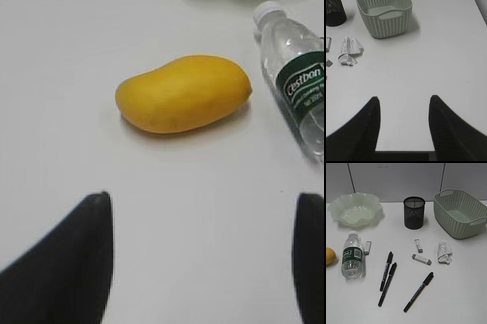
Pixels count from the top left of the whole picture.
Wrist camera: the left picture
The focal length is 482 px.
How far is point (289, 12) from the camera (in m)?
0.55
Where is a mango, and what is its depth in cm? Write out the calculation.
Position in the image: (184, 92)
Opposite edges: (124, 119), (244, 71)
Span in the image = √((244 − 124)² + (119 − 71)²) = 129 px
True span ≈ 11.3 cm
Depth = focal length × true span / span in the image = 482 × 11.3 / 129 = 42.2 cm
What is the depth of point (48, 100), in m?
0.46
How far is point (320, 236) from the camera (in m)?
0.10
